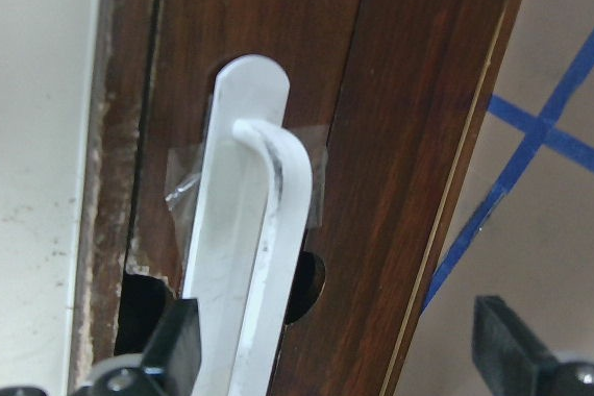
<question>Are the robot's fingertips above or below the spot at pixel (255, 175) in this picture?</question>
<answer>below</answer>
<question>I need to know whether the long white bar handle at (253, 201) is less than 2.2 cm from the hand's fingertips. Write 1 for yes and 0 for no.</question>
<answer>0</answer>
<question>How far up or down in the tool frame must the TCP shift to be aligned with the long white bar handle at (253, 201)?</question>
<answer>up 3.0 cm</answer>
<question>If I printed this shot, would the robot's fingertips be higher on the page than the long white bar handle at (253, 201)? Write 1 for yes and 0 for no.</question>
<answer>0</answer>
